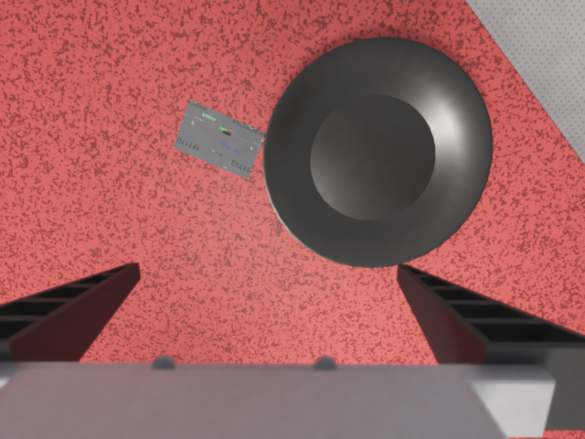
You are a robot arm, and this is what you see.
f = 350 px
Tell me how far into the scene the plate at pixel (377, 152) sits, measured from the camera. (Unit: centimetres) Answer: 37.2
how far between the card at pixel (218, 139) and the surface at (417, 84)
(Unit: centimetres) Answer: 20.9
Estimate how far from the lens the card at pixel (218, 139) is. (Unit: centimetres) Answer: 37.5
